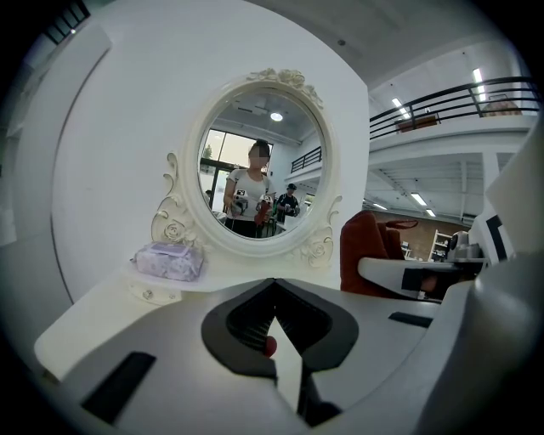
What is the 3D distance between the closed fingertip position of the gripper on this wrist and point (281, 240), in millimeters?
328

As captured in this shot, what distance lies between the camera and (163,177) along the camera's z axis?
0.977 ft

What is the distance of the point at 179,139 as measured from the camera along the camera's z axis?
28.9 centimetres

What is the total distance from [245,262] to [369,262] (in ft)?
1.193

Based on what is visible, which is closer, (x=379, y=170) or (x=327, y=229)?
(x=327, y=229)

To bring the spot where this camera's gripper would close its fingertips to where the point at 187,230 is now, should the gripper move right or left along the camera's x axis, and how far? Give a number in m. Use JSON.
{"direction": "left", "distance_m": 0.264}

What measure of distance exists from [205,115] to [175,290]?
483 millimetres

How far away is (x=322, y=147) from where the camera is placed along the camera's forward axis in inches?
17.80

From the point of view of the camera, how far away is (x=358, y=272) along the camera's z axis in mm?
126

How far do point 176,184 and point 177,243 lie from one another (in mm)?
170

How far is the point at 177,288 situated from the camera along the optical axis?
0.790 ft

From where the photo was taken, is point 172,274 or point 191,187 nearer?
point 172,274

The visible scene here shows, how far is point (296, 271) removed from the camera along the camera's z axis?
0.461m

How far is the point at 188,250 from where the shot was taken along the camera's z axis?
301mm

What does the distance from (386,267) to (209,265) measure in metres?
0.425

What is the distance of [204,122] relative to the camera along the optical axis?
30.1 cm

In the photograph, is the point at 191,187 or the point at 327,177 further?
the point at 327,177

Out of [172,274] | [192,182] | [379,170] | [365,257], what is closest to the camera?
[365,257]

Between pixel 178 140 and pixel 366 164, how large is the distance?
2.648 feet

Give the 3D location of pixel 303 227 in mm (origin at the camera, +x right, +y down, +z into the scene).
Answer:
(106, 40, 451)

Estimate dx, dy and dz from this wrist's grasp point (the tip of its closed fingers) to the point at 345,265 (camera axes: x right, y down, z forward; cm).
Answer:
(8.0, 0.7, 3.0)

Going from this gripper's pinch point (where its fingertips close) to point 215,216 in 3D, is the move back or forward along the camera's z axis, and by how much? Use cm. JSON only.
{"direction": "forward", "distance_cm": 26.5}

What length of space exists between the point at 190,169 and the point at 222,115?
8.45 inches

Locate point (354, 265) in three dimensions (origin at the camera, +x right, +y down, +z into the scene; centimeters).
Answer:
(9.5, 5.8, 13.2)

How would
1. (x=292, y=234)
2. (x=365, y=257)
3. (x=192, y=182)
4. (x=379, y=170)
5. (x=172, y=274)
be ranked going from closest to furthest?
1. (x=365, y=257)
2. (x=172, y=274)
3. (x=192, y=182)
4. (x=292, y=234)
5. (x=379, y=170)

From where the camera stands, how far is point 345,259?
0.462 feet

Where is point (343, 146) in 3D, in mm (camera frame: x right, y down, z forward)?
(299, -297, 467)
